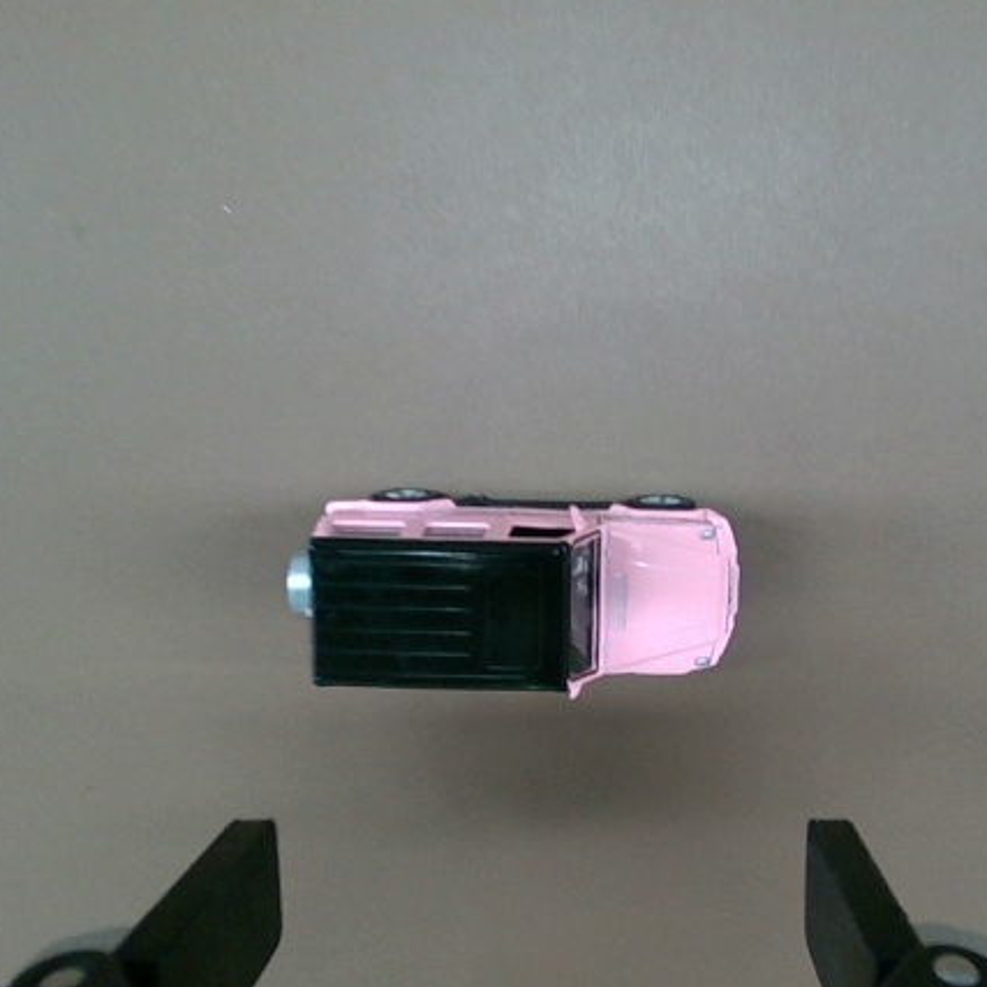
the jeep at (528, 597) distance from lens = 0.245 m
the jeep at (528, 597) up/down from approach axis (gripper frame) = Up 0.028 m
sideways offset of the jeep at (528, 597) from fingertips = Left 0.010 m
